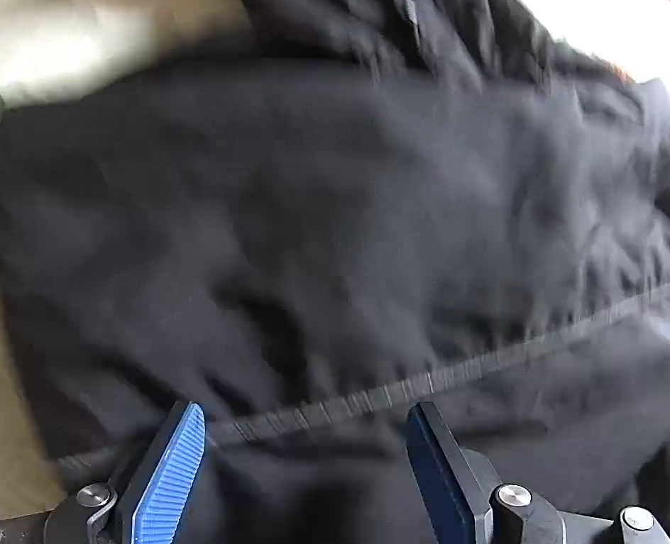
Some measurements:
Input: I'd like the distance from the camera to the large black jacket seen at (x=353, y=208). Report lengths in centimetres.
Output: 16.9 cm
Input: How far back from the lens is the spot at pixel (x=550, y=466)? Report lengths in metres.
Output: 0.170 m
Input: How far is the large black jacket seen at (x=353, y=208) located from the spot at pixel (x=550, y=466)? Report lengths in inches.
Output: 5.8 in
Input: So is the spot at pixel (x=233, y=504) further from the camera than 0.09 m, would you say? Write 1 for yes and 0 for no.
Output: 1
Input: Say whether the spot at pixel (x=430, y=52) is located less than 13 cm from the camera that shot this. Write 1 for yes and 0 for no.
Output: 0
